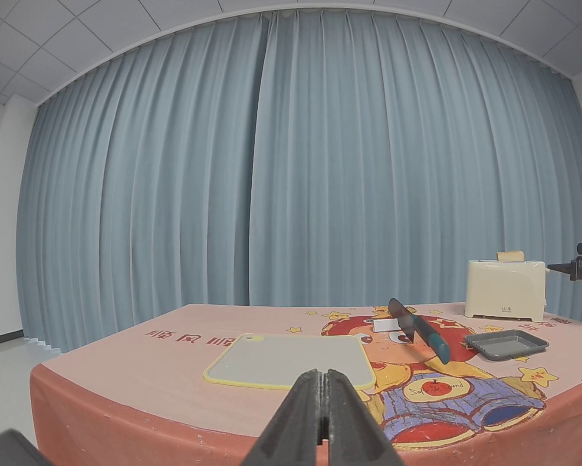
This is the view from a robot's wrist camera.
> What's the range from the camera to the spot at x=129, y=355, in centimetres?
32.9 centimetres
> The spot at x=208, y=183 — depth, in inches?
51.9 inches
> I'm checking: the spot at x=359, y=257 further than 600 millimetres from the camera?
Yes
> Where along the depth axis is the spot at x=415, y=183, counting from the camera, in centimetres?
121.1 centimetres
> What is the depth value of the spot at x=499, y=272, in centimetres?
43.5 centimetres
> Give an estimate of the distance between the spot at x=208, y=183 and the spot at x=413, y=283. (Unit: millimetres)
1339 millimetres
